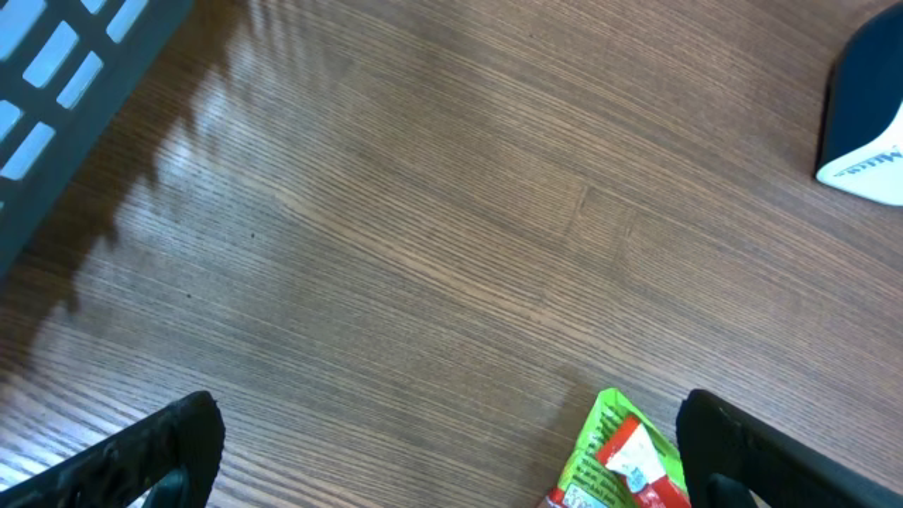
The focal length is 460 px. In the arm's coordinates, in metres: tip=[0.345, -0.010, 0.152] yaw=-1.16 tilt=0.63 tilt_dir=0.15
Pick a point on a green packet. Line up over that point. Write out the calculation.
Green packet: at (590, 487)
Where the gripper would land: (398, 358)
Error right in the picture: about 0.103 m
Error up in the picture: about -0.068 m
Picture right, in the arm's axes = (cos(yaw), sin(yaw)) = (cos(-1.16), sin(-1.16)) = (0.399, -0.917)
Picture up, in the arm's axes = (-sin(yaw), cos(yaw)) = (0.917, 0.399)
Move = error right * picture right + error up * picture up = 0.103 * (0.399, -0.917) + (-0.068) * (0.917, 0.399) = (-0.021, -0.122) m
Goal = tip + move = (0.345, -0.010) + (-0.021, -0.122) = (0.324, -0.132) m
Length of the move = sqrt((-0.021)^2 + (-0.122)^2) = 0.124 m
Lined up to begin with (within 0.02 m)? 0.124 >= 0.02, so no
